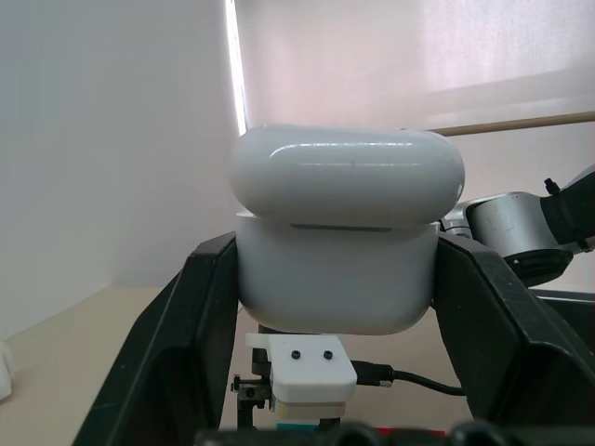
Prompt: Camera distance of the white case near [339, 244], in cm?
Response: 8.6

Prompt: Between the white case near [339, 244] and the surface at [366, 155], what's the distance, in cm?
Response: 2.3

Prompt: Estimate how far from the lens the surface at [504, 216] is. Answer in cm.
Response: 28.6

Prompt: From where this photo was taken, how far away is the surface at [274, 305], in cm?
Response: 8.9

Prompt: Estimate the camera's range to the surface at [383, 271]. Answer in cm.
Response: 8.7

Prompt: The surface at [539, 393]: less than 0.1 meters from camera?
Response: Yes.

